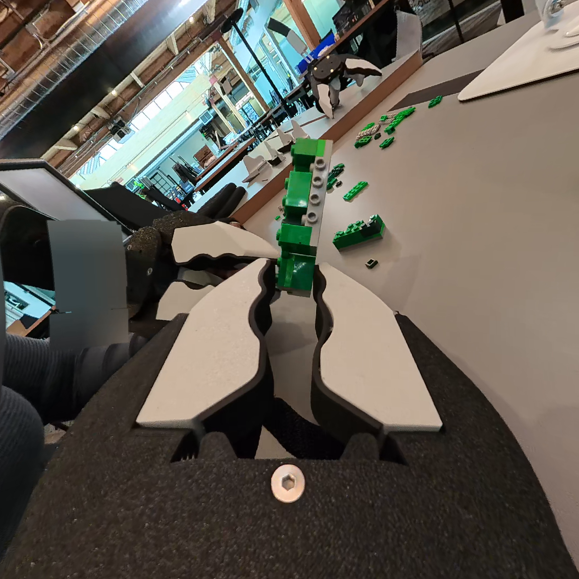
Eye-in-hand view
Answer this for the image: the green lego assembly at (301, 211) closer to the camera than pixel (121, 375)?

no

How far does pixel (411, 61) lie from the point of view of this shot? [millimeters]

596 mm or so.

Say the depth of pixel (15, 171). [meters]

0.661 m or so.

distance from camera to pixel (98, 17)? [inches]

135.0 in.

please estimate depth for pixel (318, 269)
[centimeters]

Pixel (318, 269) sits about 11.7 cm away.

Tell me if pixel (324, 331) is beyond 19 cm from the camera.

no

